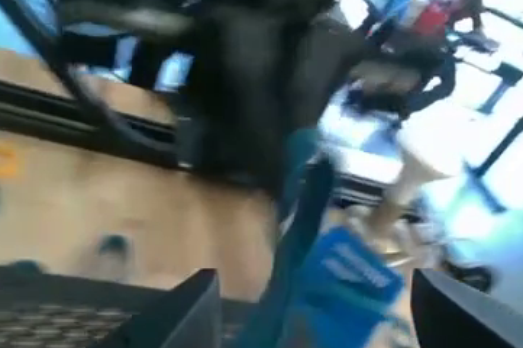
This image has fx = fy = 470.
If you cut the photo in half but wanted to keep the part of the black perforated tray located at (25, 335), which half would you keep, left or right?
left
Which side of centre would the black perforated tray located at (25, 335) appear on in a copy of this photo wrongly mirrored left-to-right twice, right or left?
left
